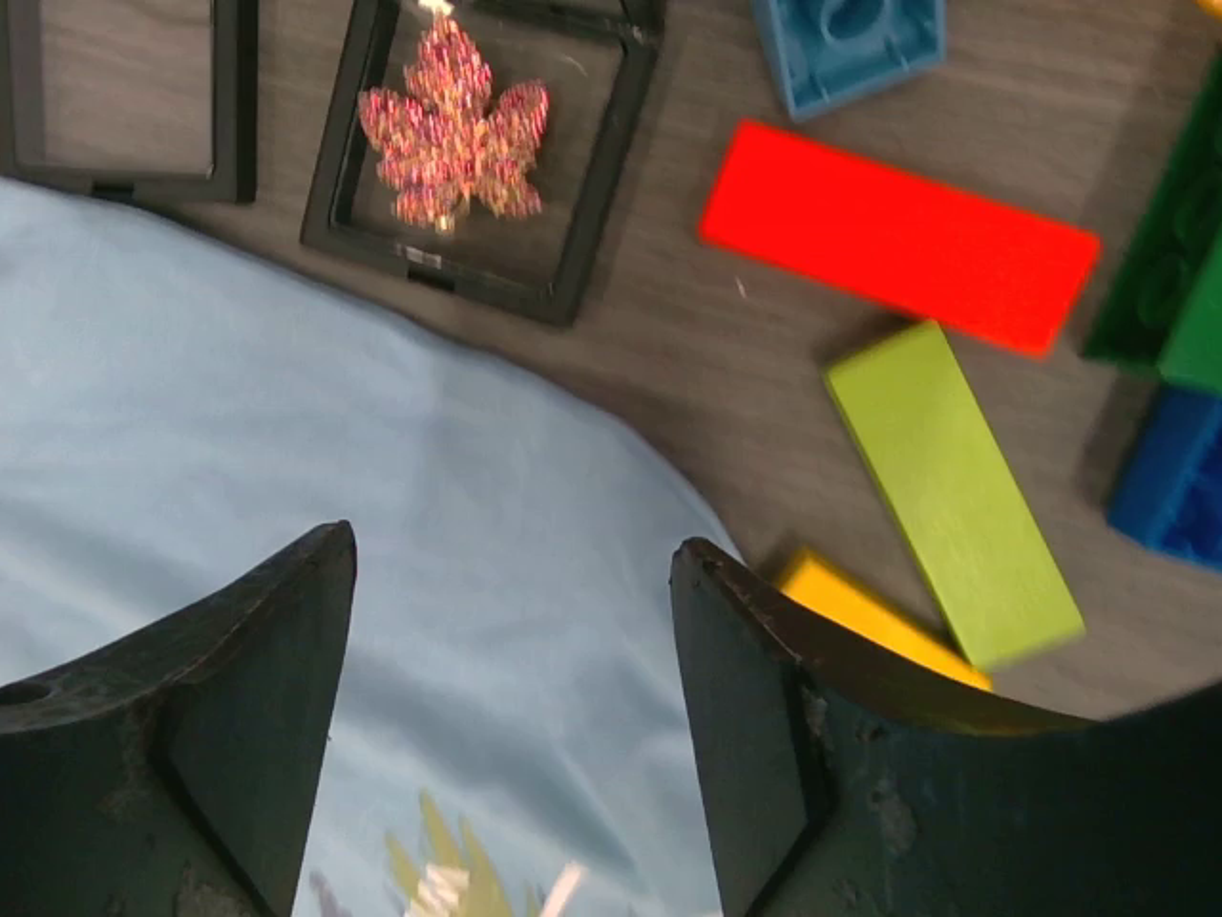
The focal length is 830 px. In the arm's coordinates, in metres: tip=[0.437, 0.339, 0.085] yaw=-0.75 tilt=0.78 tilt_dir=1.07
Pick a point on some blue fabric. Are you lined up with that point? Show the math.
Blue fabric: pixel (88, 405)
Going straight down, the gripper lands at: (563, 500)
Gap right in the picture ≈ -0.134 m
Gap up in the picture ≈ 0.020 m
Picture right, in the arm's axes = (cos(yaw), sin(yaw)) = (cos(-0.75), sin(-0.75)) = (0.732, -0.682)
Picture up, in the arm's axes = (-sin(yaw), cos(yaw)) = (0.682, 0.732)
Move = gap right × picture right + gap up × picture up = -0.134 × (0.732, -0.682) + 0.020 × (0.682, 0.732) = (-0.084, 0.106) m
New position = tip + move = (0.437, 0.339) + (-0.084, 0.106) = (0.353, 0.445) m
Length of the move = √((-0.084)² + 0.106²) = 0.135 m
Lined up (within 0.02 m)? 0.135 ≥ 0.02, so no
